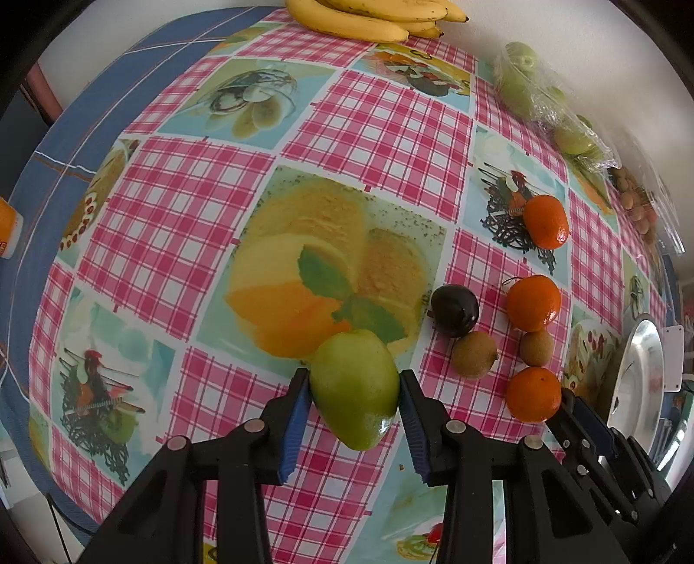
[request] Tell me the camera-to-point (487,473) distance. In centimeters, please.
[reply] Approximately 5.2 cm
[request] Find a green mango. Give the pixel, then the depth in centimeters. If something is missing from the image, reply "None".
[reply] (354,388), 9.8 cm
